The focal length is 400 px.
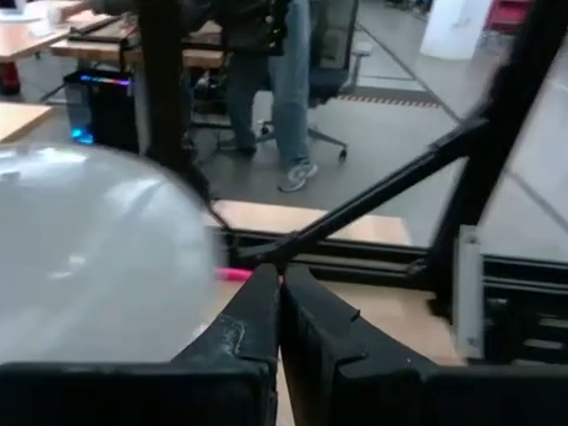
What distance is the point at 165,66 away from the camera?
387mm

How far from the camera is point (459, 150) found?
46.2cm

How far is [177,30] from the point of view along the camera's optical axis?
1.205 ft

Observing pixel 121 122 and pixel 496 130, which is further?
pixel 121 122

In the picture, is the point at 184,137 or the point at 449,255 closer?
the point at 184,137

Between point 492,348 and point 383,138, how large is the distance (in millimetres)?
2704

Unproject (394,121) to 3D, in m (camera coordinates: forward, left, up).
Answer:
(3.502, -0.913, 0.772)

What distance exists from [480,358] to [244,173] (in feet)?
7.000

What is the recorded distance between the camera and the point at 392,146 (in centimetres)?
305.6

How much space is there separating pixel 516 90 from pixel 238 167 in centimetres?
221.9

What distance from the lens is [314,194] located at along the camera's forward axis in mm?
2366

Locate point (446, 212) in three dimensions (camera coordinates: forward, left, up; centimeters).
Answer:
(51.3, -19.6, 0.1)

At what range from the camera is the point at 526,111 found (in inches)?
16.87

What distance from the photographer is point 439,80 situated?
168.07 inches

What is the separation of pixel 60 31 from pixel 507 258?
2209 mm

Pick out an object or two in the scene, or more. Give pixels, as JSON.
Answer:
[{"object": "globe", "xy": [18, 260]}]

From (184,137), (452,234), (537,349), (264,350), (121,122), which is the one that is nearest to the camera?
(264,350)

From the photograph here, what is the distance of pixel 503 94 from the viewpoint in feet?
1.394
